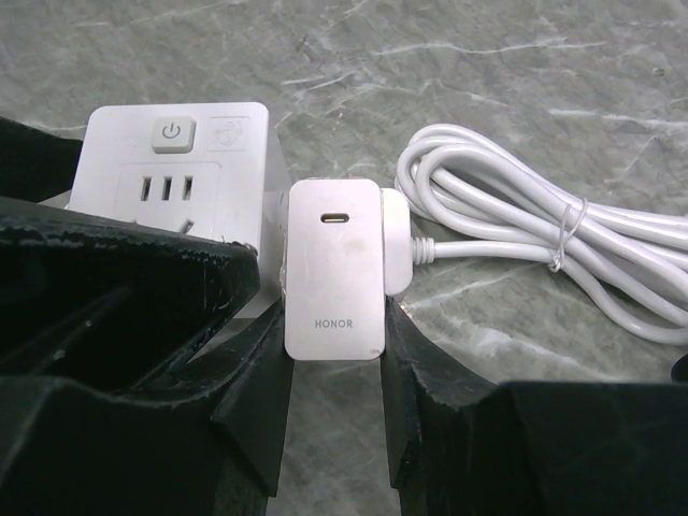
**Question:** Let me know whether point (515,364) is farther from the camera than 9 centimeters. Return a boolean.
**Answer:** True

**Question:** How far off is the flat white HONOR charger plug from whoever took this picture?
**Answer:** 12.4 centimeters.

